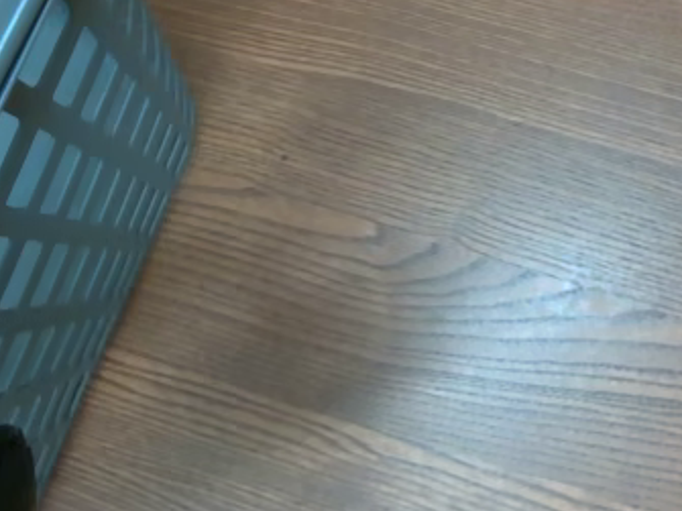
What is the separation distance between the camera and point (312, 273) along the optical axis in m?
0.422

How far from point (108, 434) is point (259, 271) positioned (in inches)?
5.43

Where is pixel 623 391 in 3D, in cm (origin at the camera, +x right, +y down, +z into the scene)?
(17.5, 8.4, 40.4)

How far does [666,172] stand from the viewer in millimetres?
412

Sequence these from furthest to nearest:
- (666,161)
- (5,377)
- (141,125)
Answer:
1. (666,161)
2. (141,125)
3. (5,377)

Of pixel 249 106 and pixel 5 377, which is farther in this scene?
pixel 249 106

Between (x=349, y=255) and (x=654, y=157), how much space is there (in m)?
0.206

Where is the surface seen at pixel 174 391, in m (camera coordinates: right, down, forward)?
(-0.104, 0.085, 0.422)

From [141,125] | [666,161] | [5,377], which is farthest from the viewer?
[666,161]

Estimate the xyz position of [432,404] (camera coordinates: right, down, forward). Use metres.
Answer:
(0.057, 0.092, 0.411)

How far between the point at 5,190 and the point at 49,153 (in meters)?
0.025

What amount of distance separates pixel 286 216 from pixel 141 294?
104 mm

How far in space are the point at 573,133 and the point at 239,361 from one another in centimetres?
25.8

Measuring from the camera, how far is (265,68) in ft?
1.422

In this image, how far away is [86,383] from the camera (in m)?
0.393

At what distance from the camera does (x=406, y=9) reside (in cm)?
43.1

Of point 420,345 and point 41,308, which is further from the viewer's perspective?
point 420,345

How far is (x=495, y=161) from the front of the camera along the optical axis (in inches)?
16.52

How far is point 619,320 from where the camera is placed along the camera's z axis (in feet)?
1.337

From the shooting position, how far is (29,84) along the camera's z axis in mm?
207

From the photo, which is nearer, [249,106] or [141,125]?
[141,125]

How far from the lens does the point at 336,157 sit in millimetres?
426

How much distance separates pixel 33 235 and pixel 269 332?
0.193 meters
